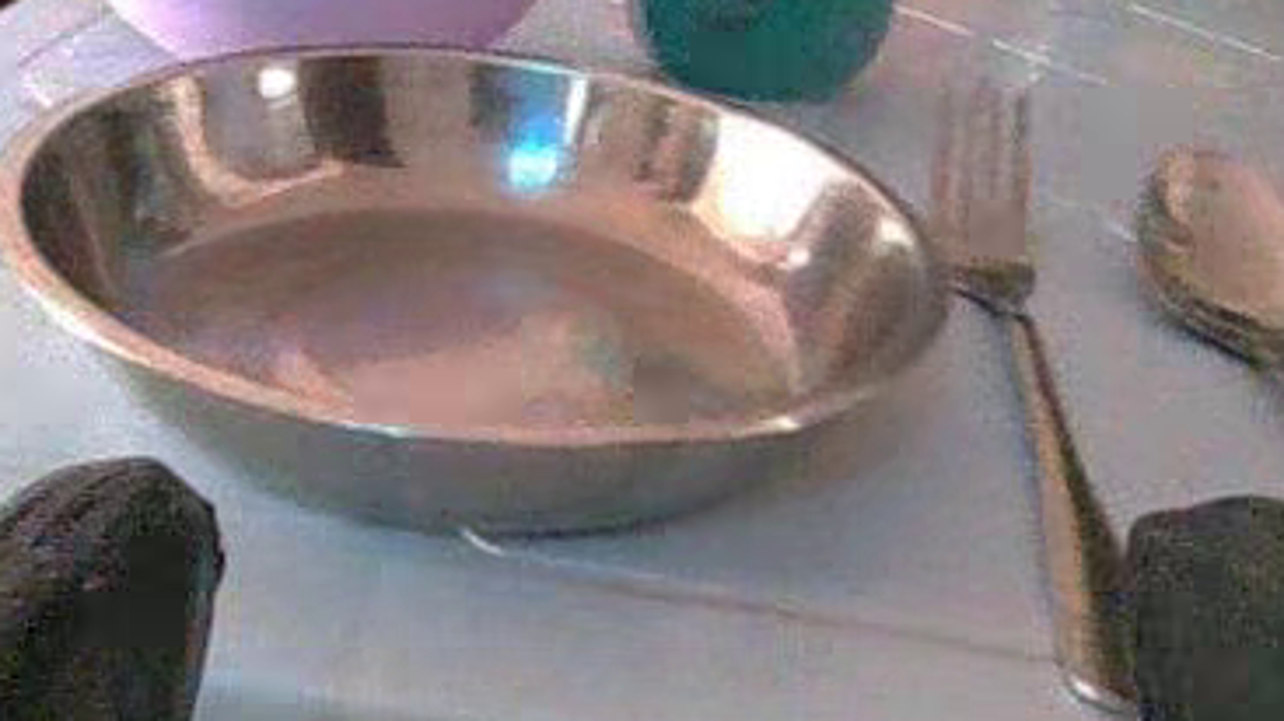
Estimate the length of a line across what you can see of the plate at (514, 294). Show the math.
True size ≈ 13.5 cm
Edge pixels: (7, 261), (939, 323)
Size in the image = √((939 - 7)² + (323 - 261)²) = 934 px
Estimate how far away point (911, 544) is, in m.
0.209
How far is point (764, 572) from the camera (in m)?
0.199
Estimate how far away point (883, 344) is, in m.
0.218
